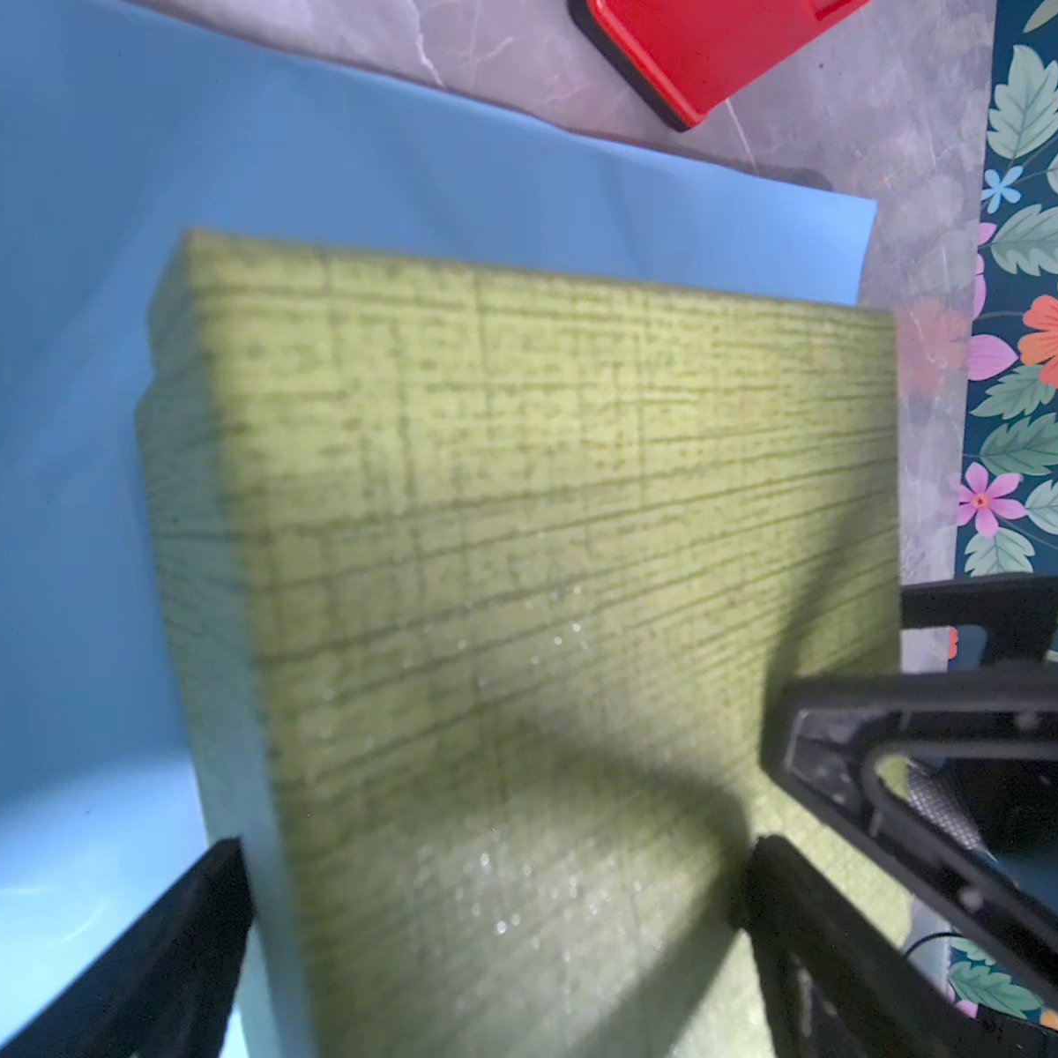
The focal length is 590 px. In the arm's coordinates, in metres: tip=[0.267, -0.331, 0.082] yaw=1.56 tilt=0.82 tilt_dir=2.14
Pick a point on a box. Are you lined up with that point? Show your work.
Box: pixel (519, 549)
Going straight down, the gripper lands at: (501, 877)
Error right in the image ≈ -0.015 m, after correcting for the viewing angle (in raw pixels, the point is right of the landing spot)
Error up in the image ≈ 0.051 m
Image right, in the arm's axes = (cos(yaw), sin(yaw)) = (cos(1.56), sin(1.56)) = (0.011, 1.000)
Image up, in the arm's axes = (-sin(yaw), cos(yaw)) = (-1.000, 0.011)
Move = error right × image right + error up × image up = -0.015 × (0.011, 1.000) + 0.051 × (-1.000, 0.011) = (-0.051, -0.014) m
New position = tip + move = (0.267, -0.331) + (-0.051, -0.014) = (0.216, -0.345) m
Distance to move = √((-0.051)² + (-0.014)²) = 0.053 m
Lined up (within 0.02 m)? 0.053 ≥ 0.02, so no
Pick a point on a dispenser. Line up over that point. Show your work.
Dispenser: pixel (702, 45)
Going straight down, the gripper lands at: (501, 877)
Error right in the image ≈ 0.103 m
Error up in the image ≈ 0.180 m
Image right, in the arm's axes = (cos(yaw), sin(yaw)) = (cos(1.56), sin(1.56)) = (0.011, 1.000)
Image up, in the arm's axes = (-sin(yaw), cos(yaw)) = (-1.000, 0.011)
Move = error right × image right + error up × image up = 0.103 × (0.011, 1.000) + 0.180 × (-1.000, 0.011) = (-0.179, 0.105) m
New position = tip + move = (0.267, -0.331) + (-0.179, 0.105) = (0.088, -0.226) m
Distance to move = √((-0.179)² + 0.105²) = 0.208 m
Lined up to begin with (within 0.02 m)? 0.208 ≥ 0.02, so no
